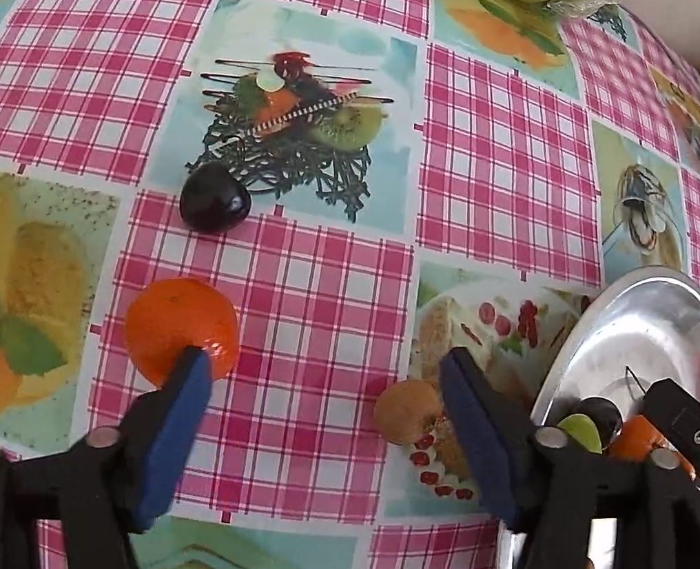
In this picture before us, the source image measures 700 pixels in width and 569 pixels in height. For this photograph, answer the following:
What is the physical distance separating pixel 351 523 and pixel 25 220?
19.1cm

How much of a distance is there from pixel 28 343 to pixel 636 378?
320 millimetres

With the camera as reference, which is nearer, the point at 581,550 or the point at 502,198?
the point at 581,550

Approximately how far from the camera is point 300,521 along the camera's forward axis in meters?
0.154

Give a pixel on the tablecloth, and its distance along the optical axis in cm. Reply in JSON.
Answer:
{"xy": [312, 282], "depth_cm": 17.3}

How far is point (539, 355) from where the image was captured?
7.78 inches

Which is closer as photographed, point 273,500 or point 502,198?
point 273,500

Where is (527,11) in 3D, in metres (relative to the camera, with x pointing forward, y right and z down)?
(0.253, 0.141, -0.204)

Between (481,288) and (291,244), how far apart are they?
9.1 centimetres

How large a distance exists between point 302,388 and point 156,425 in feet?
0.303

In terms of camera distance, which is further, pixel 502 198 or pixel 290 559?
pixel 502 198

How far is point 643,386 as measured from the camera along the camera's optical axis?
8.51 inches

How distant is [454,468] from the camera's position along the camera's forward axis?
6.90 inches

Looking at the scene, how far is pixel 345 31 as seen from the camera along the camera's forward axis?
0.200 metres

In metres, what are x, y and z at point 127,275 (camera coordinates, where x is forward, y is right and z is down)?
(0.153, -0.089, -0.002)

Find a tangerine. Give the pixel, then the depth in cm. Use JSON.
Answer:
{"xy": [181, 327], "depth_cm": 12.6}

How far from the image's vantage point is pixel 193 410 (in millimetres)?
93

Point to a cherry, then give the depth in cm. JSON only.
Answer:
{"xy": [215, 205], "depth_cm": 15.0}

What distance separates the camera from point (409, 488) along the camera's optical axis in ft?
0.552

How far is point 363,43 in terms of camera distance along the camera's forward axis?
7.93 inches
